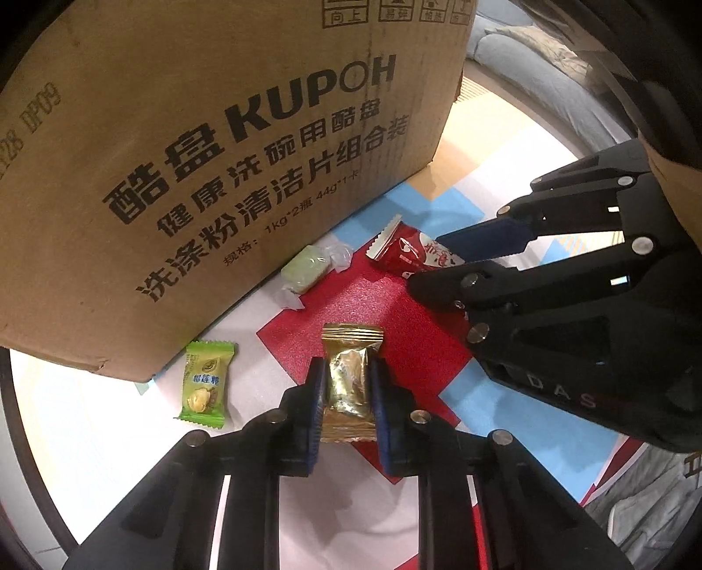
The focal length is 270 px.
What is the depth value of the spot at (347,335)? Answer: 127 mm
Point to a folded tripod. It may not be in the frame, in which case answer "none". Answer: none
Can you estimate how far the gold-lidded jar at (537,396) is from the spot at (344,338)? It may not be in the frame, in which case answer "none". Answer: none
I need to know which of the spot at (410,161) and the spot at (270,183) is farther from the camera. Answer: the spot at (410,161)
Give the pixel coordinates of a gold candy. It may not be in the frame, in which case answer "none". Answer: (349,386)
